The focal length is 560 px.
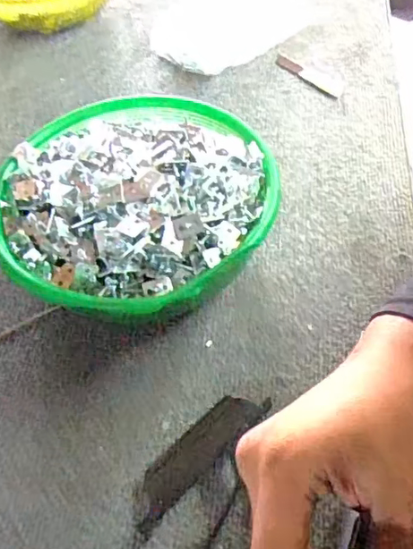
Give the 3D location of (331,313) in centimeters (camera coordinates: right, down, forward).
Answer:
(10.5, 3.3, 46.9)

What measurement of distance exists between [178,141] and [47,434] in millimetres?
254

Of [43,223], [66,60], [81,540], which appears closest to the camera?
[81,540]

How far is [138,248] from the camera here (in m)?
0.417

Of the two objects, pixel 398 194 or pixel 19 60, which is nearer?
pixel 398 194

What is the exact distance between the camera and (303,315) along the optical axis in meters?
0.471

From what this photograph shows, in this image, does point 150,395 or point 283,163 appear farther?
point 283,163

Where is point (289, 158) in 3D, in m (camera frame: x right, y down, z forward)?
(0.088, -0.122, 0.582)

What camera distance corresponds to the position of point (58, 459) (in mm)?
428

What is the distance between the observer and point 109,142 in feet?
1.583

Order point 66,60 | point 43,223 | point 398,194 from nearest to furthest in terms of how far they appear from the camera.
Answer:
point 43,223 < point 398,194 < point 66,60

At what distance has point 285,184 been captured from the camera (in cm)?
56.0

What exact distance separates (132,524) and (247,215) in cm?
23.6

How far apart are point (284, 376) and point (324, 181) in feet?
0.722

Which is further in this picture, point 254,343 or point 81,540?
point 254,343

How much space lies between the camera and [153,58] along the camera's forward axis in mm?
679

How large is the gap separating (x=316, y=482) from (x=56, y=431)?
255mm

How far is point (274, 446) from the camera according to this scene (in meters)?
0.246

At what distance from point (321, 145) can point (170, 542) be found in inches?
15.91

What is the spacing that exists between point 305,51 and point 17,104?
34.1 centimetres

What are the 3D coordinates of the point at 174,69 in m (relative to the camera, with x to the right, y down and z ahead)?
(-0.037, -0.240, 0.659)

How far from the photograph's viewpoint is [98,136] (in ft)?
1.632

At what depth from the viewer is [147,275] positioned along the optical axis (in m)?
0.426
